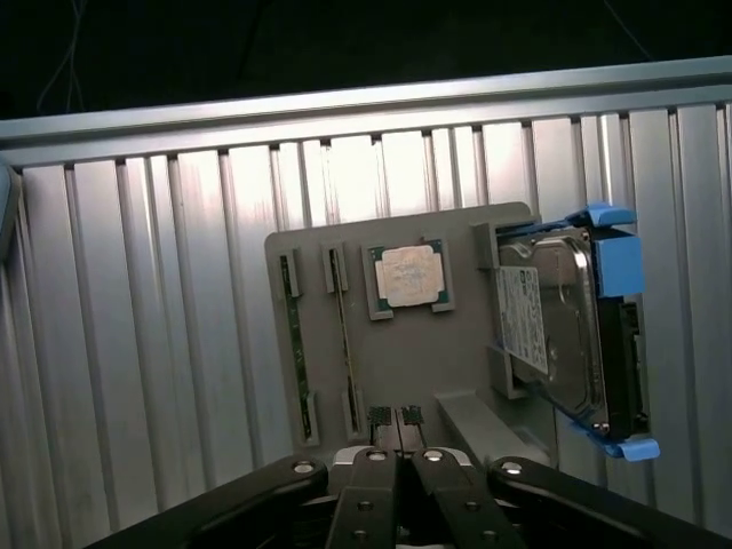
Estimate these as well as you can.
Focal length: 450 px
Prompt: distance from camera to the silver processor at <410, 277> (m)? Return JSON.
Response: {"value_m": 0.333}

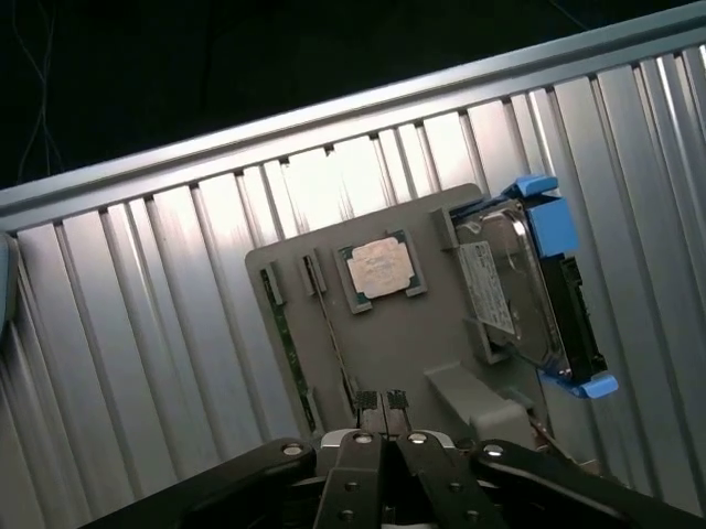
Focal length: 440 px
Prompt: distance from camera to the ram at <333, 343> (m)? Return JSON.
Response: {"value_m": 0.347}

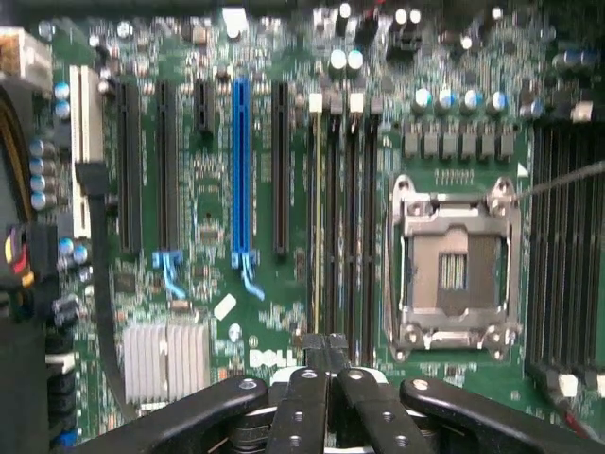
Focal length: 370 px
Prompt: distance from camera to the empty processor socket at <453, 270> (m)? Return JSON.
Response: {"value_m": 0.207}

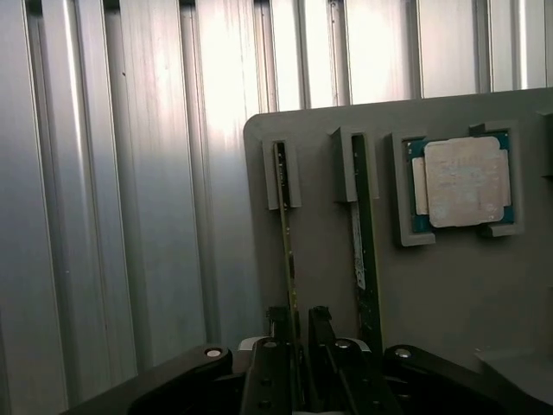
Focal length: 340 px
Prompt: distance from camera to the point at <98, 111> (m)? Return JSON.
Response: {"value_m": 0.183}

